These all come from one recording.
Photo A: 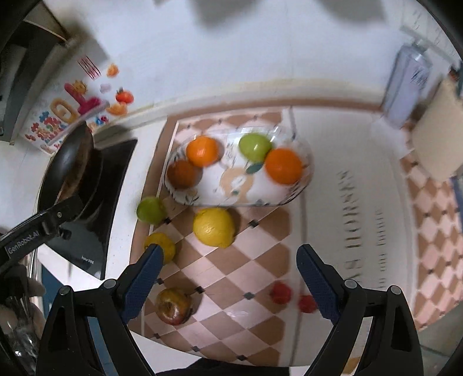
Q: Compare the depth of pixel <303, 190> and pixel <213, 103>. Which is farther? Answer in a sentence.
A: Pixel <213, 103> is the farther one.
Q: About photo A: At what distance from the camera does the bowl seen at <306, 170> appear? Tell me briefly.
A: Depth: 0.278 m.
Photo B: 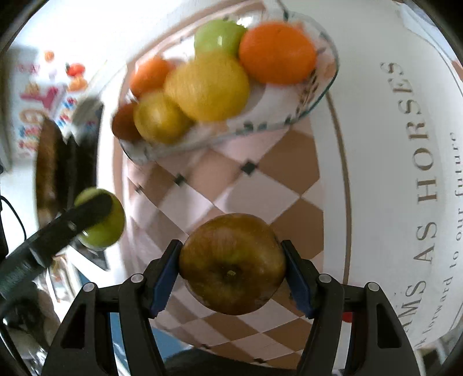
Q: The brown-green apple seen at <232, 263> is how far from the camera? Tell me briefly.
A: Depth: 0.081 m.
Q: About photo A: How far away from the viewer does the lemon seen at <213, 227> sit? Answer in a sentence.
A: It's about 0.253 m away.
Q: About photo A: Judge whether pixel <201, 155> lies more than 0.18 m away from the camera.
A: yes
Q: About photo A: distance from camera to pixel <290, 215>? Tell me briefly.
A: About 0.280 m from the camera.
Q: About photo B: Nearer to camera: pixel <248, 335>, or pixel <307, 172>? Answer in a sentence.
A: It looks like pixel <307, 172> is nearer.
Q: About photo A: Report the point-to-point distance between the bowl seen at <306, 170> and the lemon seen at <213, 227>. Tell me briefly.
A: Estimated: 0.174 m.
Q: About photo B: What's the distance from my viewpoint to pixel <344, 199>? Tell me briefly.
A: About 0.120 m.
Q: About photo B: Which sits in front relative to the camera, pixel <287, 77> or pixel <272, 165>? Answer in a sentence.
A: I'd say pixel <287, 77>.
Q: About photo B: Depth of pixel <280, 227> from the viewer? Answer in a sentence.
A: The depth is 0.145 m.
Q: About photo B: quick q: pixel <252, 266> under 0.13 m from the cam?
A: yes
